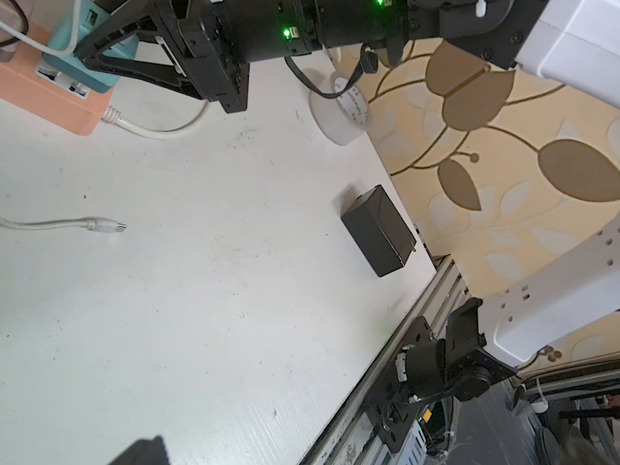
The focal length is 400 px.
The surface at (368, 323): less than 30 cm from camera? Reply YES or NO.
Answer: NO
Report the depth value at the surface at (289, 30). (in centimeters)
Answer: 26.3 cm
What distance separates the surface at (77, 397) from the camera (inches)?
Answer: 11.2 in
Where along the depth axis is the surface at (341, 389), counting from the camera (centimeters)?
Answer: 44.2 cm
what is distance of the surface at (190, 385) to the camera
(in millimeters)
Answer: 335 mm
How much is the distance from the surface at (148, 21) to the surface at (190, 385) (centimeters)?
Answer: 24.8 cm
